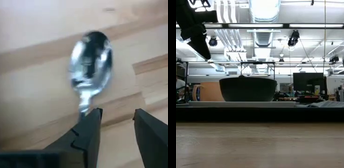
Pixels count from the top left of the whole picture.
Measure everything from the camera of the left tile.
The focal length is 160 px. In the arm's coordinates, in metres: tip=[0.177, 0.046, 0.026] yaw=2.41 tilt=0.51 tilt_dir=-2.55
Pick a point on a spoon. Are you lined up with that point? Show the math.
Spoon: at (91, 63)
Going straight down, the gripper lands at: (111, 116)
Error right in the image ≈ -0.019 m
Error up in the image ≈ 0.046 m
Image right, in the arm's axes = (cos(yaw), sin(yaw)) = (cos(2.41), sin(2.41)) = (-0.744, 0.668)
Image up, in the arm's axes = (-sin(yaw), cos(yaw)) = (-0.668, -0.744)
Move = error right × image right + error up × image up = -0.019 × (-0.744, 0.668) + 0.046 × (-0.668, -0.744) = (-0.017, -0.047) m
Target = tip + move = (0.177, 0.046) + (-0.017, -0.047) = (0.160, -0.001) m
Distance to move = √((-0.017)² + (-0.047)²) = 0.050 m
Lined up (within 0.02 m)? 0.050 ≥ 0.02, so no
